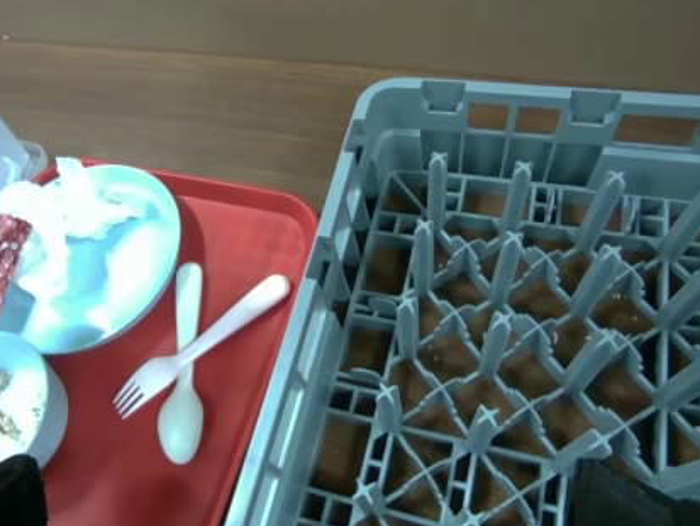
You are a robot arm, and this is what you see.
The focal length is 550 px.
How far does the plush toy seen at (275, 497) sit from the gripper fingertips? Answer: not in frame
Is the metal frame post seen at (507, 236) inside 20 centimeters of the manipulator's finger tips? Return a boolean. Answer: not found
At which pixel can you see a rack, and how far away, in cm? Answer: (534, 318), 37.8 centimeters
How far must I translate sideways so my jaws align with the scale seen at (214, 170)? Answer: not found
